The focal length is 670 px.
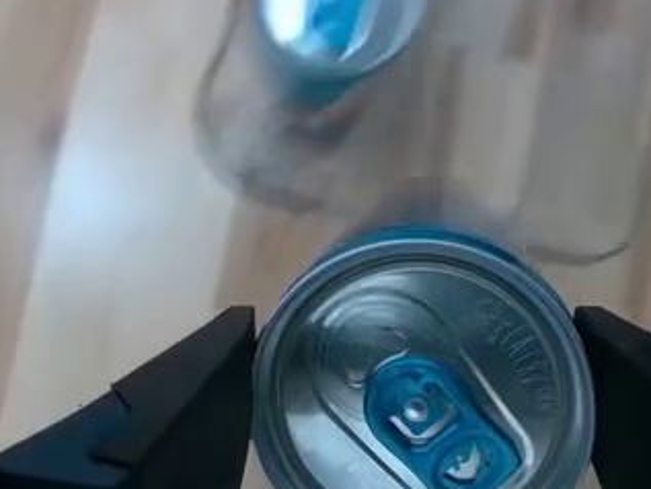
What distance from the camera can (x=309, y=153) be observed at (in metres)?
0.336

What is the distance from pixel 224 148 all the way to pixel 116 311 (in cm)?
9.5

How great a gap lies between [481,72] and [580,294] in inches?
5.07

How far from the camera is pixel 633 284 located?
1.157ft

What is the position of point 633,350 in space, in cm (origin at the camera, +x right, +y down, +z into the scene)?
(4.0, 1.4, 8.5)

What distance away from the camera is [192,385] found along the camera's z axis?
0.076 m

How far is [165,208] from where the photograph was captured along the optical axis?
33.0 centimetres

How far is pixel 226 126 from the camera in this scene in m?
0.332

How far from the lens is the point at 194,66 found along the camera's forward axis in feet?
1.082

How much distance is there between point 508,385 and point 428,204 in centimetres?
25.1

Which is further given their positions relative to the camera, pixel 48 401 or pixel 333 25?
pixel 48 401

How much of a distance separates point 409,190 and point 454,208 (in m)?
0.026

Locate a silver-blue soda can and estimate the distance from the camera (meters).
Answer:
[422, 403], 0.096 meters

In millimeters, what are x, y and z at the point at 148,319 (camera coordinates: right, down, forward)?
(-86, 36, 330)

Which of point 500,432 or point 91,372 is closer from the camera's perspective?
point 500,432

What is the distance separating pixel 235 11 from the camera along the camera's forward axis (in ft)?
1.087

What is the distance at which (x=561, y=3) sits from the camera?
34.6cm

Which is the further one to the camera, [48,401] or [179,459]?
[48,401]
